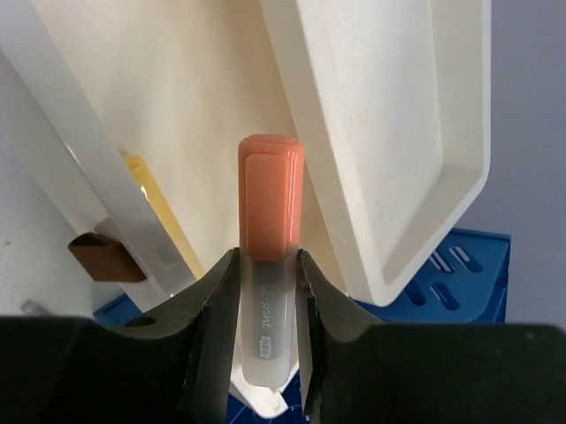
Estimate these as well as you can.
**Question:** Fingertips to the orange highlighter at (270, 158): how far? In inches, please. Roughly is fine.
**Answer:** 2

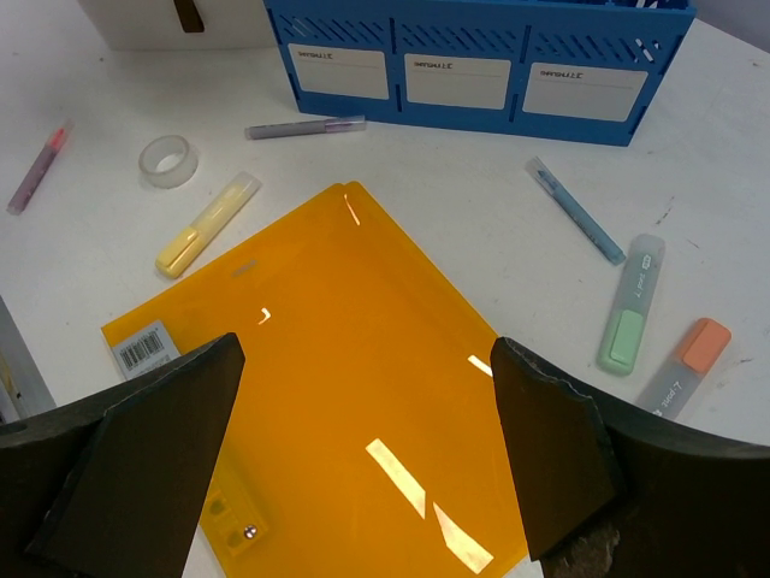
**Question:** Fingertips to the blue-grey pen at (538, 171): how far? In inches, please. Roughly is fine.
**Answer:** 13

